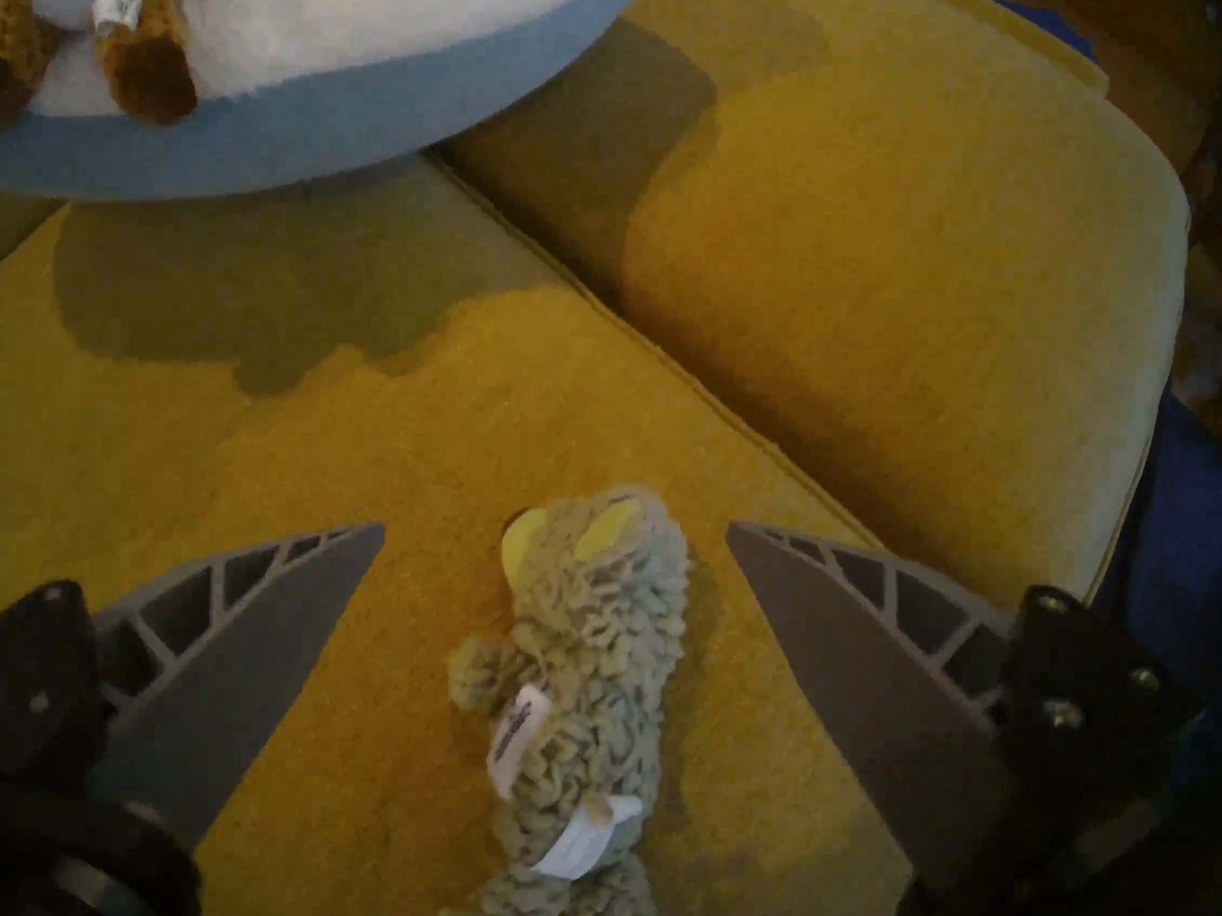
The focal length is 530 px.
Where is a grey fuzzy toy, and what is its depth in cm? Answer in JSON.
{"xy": [582, 696], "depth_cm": 12.7}
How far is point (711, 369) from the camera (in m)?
0.284
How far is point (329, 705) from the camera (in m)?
0.170
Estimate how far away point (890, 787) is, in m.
0.061
